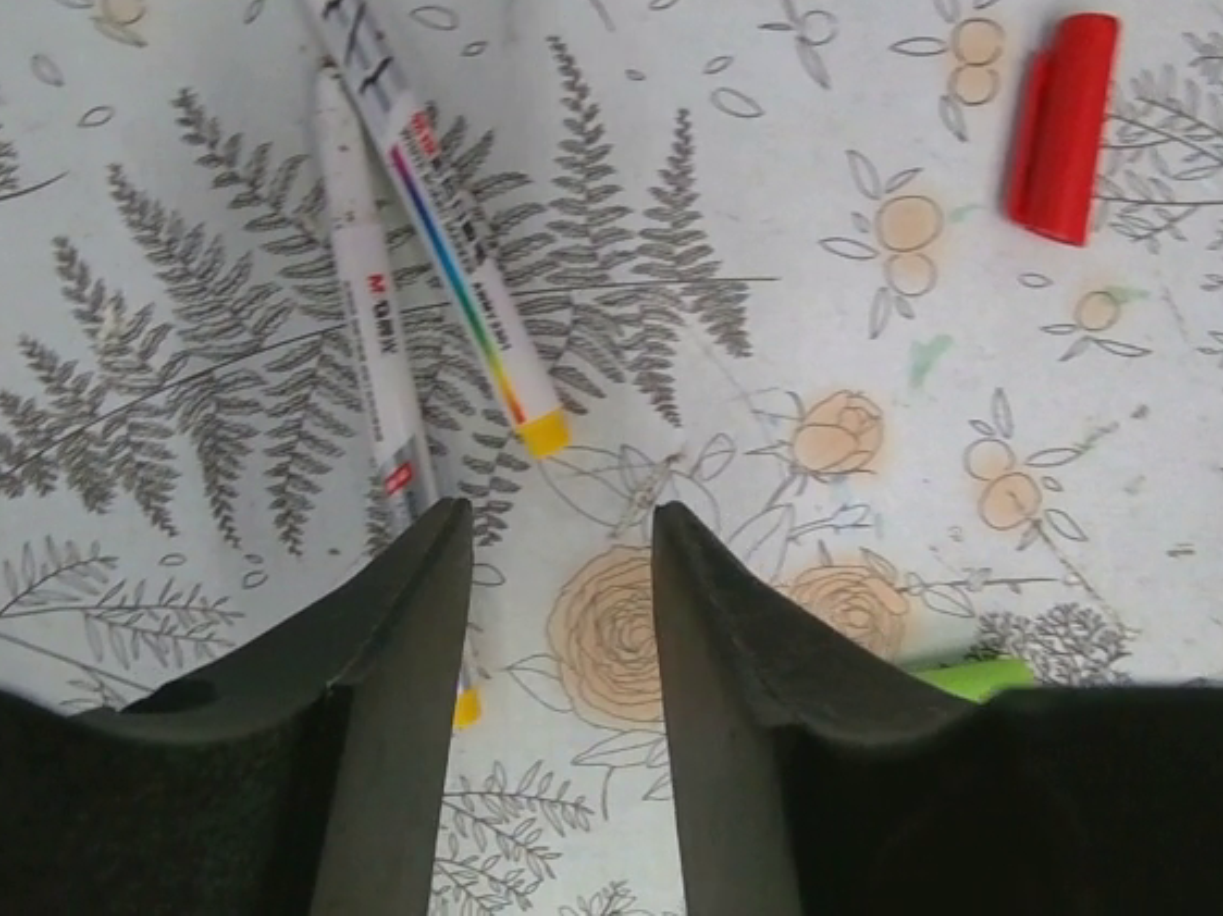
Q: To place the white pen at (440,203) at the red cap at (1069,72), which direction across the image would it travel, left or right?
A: right
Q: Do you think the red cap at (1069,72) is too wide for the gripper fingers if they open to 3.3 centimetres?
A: no
